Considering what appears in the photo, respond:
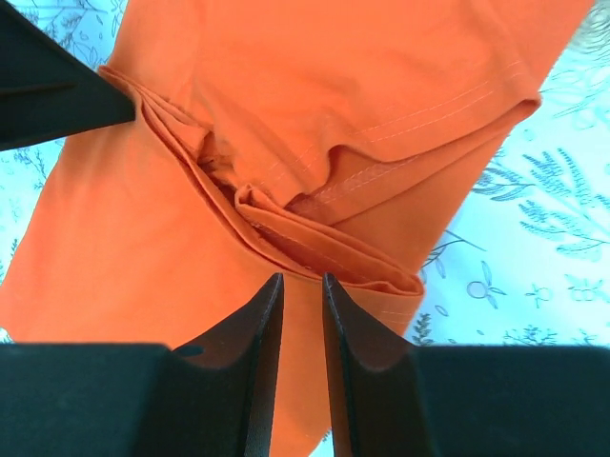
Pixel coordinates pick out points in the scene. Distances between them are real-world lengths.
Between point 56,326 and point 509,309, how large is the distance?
272mm

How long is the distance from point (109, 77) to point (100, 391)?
0.790ft

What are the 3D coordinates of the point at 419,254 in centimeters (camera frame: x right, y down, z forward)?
(5.4, 1.0, 17.7)

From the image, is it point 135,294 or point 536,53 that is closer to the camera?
point 536,53

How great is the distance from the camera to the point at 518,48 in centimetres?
16.0

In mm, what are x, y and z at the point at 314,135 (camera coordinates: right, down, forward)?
(4, -47, 181)

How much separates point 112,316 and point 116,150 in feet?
0.335

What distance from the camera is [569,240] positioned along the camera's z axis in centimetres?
16.2

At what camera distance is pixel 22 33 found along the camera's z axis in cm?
16.4

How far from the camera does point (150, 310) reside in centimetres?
22.3

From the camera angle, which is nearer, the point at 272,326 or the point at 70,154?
the point at 272,326

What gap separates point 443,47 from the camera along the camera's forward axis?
167 millimetres

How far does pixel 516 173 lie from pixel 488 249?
0.119 feet

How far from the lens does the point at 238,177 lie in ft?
0.608

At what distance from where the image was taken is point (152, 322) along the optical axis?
223mm

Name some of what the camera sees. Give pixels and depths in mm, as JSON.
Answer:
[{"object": "shirt", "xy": [315, 76], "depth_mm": 185}]

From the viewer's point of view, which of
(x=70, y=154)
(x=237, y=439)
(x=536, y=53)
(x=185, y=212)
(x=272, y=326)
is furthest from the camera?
(x=70, y=154)

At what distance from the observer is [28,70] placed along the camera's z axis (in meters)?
0.168
